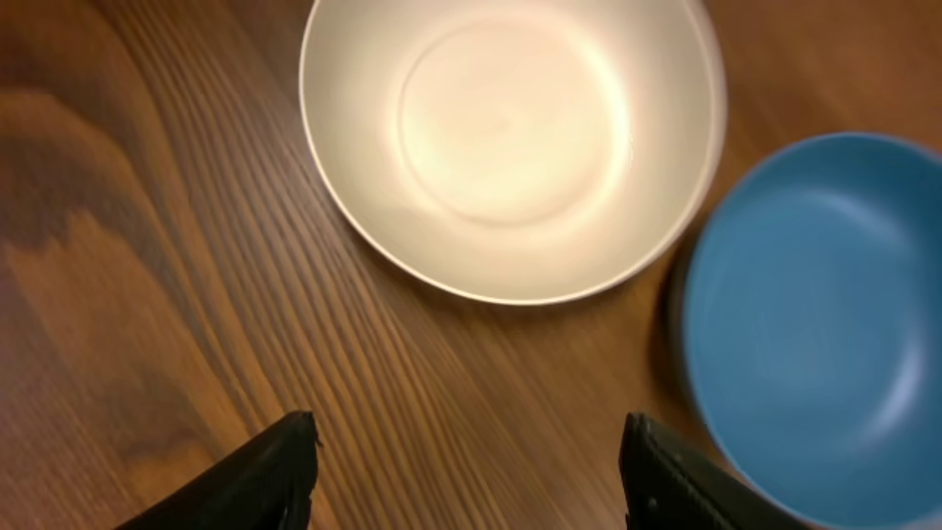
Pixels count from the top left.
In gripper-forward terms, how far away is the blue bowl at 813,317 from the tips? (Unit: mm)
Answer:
175 millimetres in the pointing direction.
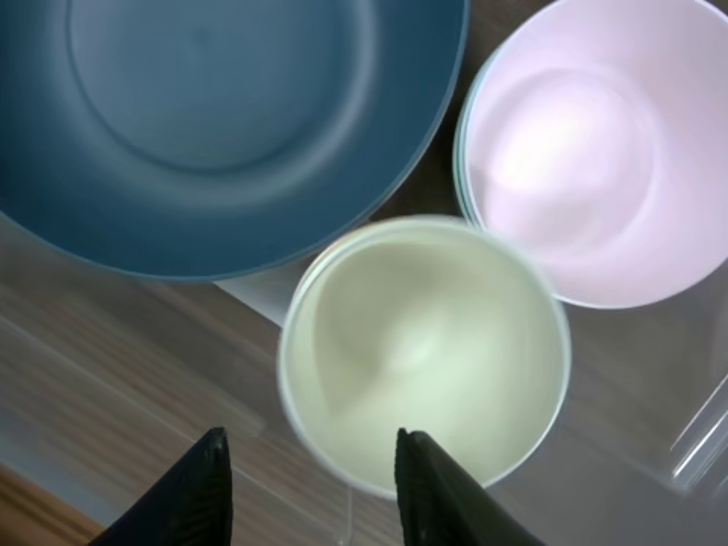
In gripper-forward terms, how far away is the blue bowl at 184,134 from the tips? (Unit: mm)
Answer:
154 millimetres in the pointing direction.
